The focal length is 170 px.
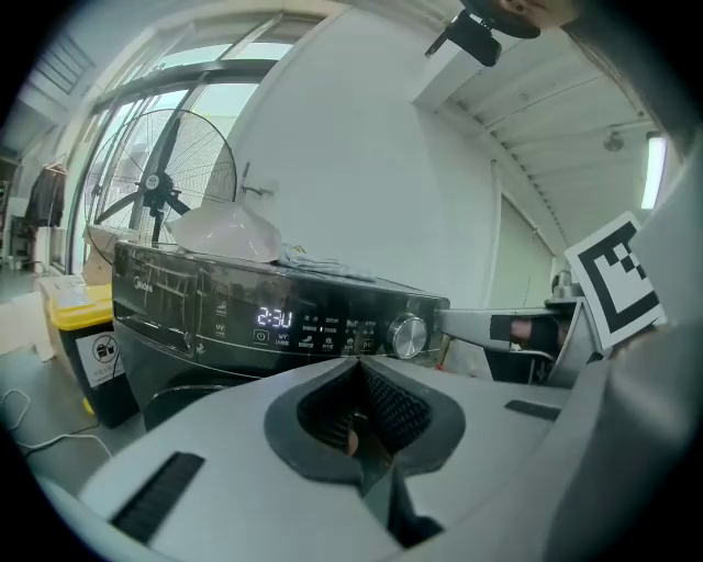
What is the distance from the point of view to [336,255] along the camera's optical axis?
955mm

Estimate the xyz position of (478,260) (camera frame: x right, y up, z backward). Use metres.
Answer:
(1.180, 0.170, -1.352)

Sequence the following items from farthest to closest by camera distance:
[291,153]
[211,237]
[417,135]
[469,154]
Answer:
[469,154] > [417,135] > [291,153] > [211,237]

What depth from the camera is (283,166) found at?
2.594 ft

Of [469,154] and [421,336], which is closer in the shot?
[421,336]

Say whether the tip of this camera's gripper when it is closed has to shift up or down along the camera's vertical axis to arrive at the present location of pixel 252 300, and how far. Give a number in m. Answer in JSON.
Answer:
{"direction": "up", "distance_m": 0.029}

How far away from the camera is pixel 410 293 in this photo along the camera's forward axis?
239mm

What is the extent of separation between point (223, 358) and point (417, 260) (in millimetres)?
1169

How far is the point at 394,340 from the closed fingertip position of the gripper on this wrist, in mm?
121

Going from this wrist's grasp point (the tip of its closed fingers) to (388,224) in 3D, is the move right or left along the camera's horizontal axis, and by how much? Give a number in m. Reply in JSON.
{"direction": "right", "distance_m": 0.215}

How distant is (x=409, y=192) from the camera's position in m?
1.04

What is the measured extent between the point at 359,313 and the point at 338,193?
2.911 feet

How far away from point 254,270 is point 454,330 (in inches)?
8.14

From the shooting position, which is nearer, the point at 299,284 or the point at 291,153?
the point at 299,284

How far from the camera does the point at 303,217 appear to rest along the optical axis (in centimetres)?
87.0

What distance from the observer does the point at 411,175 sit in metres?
1.03

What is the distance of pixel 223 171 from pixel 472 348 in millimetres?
1896

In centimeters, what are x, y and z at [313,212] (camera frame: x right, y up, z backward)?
(-22.4, 37.3, -88.2)

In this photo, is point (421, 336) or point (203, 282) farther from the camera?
point (421, 336)

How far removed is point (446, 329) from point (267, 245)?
11.45 inches

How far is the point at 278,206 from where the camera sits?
82.0 cm

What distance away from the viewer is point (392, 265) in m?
1.07

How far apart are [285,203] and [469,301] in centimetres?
169.3

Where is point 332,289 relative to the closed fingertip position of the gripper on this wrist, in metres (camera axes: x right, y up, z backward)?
(-0.033, 0.041, -0.087)

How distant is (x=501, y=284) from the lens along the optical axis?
175.7cm

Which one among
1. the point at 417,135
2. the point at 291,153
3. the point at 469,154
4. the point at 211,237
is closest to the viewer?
the point at 211,237

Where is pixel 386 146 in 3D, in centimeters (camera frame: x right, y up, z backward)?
(22.1, 89.9, -94.2)
